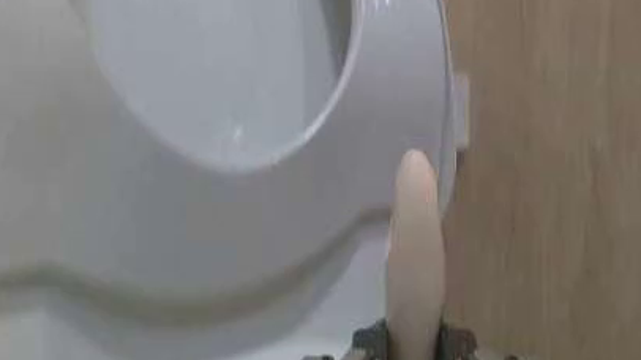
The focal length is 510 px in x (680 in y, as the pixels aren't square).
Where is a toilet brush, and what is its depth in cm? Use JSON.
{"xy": [414, 273], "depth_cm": 17.7}
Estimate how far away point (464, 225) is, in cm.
85.0
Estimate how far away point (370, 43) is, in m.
0.388
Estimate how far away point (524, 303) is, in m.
0.768
